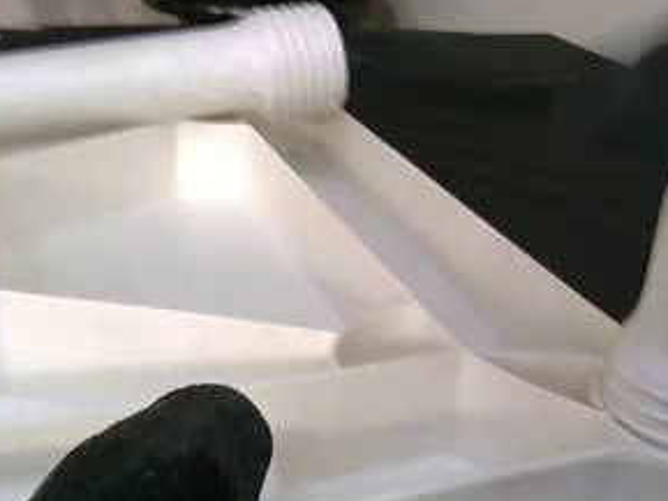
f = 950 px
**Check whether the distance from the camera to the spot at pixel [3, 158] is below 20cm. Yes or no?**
no

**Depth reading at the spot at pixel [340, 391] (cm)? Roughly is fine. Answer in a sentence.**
I'd say 25cm.

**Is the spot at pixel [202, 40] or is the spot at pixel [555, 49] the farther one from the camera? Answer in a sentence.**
I think the spot at pixel [555, 49].

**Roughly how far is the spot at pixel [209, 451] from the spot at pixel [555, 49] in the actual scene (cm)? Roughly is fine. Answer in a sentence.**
They're about 77cm apart.

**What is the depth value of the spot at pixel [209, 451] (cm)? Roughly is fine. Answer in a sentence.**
The camera is 9cm from the spot at pixel [209, 451].

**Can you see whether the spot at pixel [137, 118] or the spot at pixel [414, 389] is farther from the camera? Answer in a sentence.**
The spot at pixel [137, 118] is the more distant one.

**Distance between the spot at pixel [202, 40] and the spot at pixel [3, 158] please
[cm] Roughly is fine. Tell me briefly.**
approx 9cm

